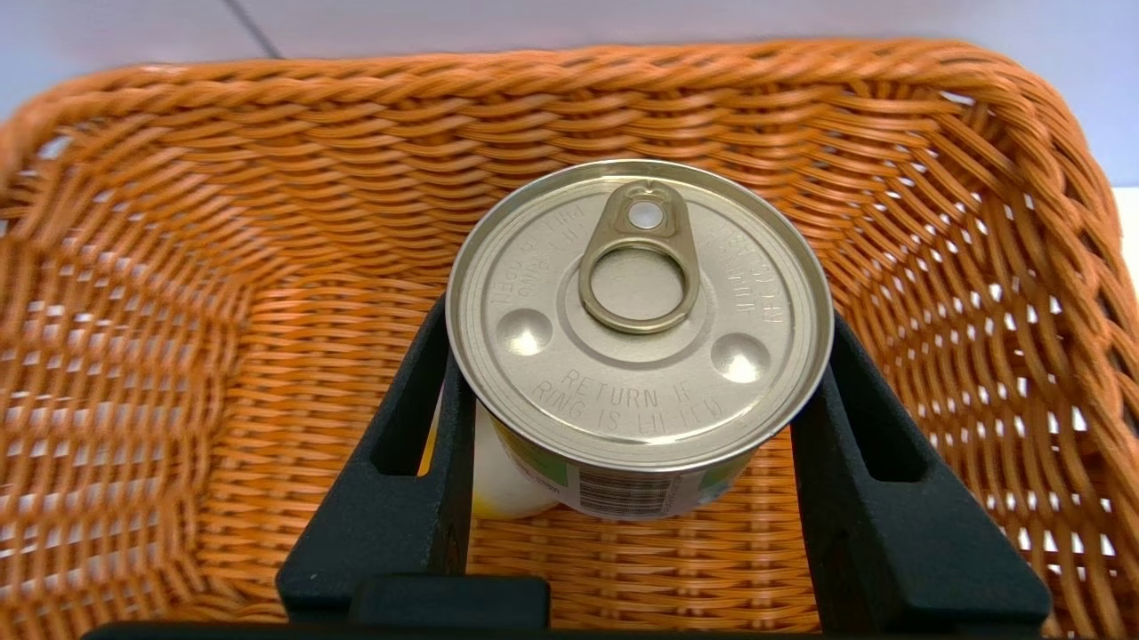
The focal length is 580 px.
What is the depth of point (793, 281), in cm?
10.3
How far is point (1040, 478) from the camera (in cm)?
12.8
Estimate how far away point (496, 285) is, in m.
0.103
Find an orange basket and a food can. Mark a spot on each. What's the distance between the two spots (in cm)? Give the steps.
Orange basket: at (246, 198), depth ≈ 20.1 cm
Food can: at (642, 316), depth ≈ 9.7 cm
Offset across the image ≈ 13.3 cm
Depth offset = 20.1 - 9.7 = 10.4 cm
Straight-line distance = √(offset across the image² + depth offset²) = √(13.3² + 10.4²) = 16.9 cm
